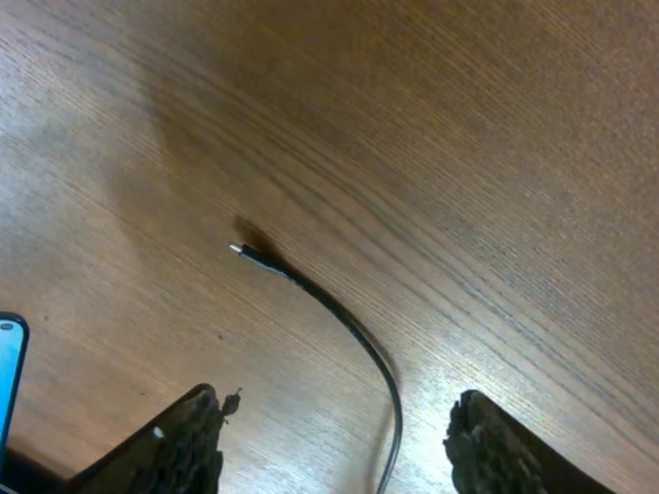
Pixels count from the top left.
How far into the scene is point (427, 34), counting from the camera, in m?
Around 0.196m.
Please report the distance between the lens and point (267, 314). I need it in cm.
Depth: 27.0cm.
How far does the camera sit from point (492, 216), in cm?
22.4cm, roughly.
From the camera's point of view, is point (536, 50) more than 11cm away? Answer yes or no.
Yes
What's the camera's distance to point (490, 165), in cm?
Maybe 21.4cm.
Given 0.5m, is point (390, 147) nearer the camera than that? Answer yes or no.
Yes
